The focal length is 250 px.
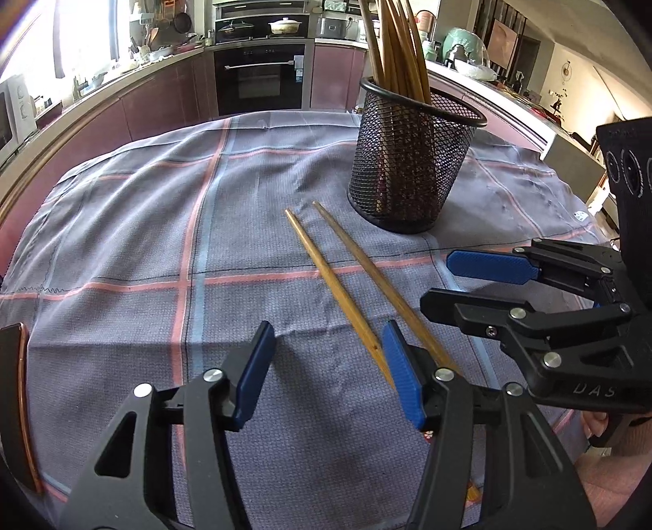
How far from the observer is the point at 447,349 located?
5.10 inches

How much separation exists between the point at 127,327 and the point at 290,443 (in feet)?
0.372

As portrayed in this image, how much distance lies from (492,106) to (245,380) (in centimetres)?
94.0

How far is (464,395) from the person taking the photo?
0.064 meters

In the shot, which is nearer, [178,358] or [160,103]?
[178,358]

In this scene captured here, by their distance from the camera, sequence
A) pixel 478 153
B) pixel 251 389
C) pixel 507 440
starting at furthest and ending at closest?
pixel 478 153 → pixel 251 389 → pixel 507 440

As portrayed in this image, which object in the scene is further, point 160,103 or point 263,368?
point 160,103

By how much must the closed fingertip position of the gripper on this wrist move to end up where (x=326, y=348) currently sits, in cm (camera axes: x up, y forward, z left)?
(-0.9, -0.5, 0.0)

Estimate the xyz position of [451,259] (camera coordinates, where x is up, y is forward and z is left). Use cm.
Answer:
(0.3, 14.7, -7.9)

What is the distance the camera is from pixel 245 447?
89 millimetres

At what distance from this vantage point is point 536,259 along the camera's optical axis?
11.4 centimetres

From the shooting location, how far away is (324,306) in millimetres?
140

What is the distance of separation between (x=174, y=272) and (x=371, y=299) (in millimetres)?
125

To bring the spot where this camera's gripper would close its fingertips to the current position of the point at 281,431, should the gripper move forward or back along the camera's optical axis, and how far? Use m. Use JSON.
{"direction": "back", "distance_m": 0.034}

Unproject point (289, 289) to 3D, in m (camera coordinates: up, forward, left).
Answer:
(-0.015, 0.145, 0.022)

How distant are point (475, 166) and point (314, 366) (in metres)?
0.317

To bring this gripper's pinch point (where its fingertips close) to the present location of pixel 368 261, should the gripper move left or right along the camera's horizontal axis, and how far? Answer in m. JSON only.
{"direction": "right", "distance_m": 0.026}

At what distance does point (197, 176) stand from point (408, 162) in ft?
0.597

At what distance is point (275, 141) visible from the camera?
0.249 metres

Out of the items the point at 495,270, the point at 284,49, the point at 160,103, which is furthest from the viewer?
the point at 284,49

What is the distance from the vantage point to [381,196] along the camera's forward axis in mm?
170

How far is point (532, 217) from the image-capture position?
22.8 centimetres

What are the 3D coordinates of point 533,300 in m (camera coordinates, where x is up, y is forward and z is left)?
(-0.031, 0.154, -0.171)

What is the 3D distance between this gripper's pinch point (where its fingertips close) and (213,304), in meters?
0.066

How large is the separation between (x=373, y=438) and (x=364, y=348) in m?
0.048

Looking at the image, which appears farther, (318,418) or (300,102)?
(300,102)

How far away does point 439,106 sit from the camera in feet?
0.532
